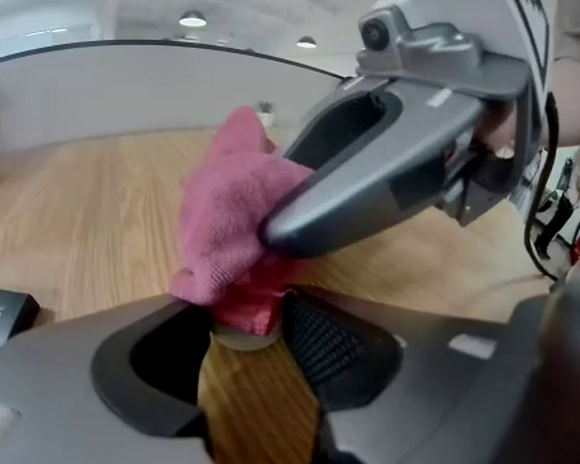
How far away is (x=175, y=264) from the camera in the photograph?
0.134m

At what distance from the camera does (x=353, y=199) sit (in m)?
0.089

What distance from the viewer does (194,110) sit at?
0.469 meters

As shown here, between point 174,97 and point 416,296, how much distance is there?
2.102ft

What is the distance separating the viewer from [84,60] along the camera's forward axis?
19.7 cm

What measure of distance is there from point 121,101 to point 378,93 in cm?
57.5

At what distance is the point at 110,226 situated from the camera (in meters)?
0.141

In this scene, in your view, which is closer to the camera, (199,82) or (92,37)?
(199,82)

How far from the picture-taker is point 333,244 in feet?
0.339

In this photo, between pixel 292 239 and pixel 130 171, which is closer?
pixel 292 239

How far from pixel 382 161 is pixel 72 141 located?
2.055 feet

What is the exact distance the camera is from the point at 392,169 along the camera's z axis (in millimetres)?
81

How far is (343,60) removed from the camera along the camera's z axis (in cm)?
464.4

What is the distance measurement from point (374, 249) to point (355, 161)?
0.129 metres

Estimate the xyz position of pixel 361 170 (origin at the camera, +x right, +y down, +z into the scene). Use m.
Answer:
(0.033, -0.027, 0.088)

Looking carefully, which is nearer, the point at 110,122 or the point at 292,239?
the point at 292,239

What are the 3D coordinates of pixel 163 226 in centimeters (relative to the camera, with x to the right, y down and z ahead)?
(-11.4, -0.2, 16.1)

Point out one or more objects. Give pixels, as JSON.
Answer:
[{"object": "fan", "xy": [247, 341]}, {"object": "cloth", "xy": [223, 216]}]
